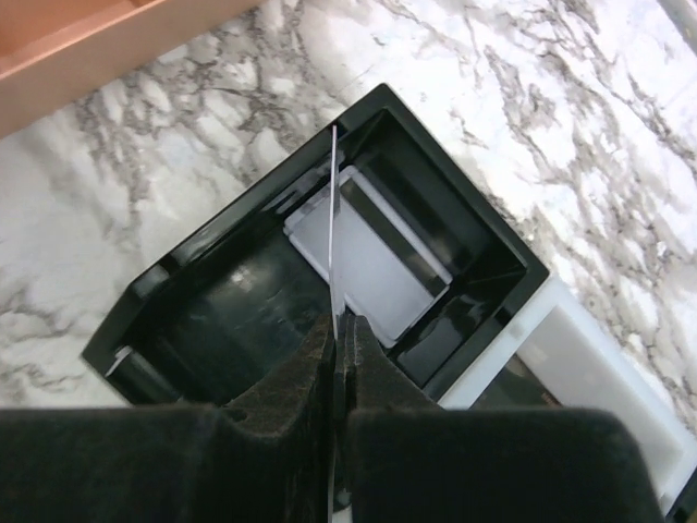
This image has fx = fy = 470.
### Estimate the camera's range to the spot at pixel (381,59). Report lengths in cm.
30.4 centimetres

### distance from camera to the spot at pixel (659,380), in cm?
31.8 centimetres

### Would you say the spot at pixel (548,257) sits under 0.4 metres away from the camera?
Yes

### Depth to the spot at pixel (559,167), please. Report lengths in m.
0.324 metres

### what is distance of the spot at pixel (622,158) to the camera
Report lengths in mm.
337 millimetres

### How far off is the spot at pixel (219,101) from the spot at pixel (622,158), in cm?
28.3 centimetres

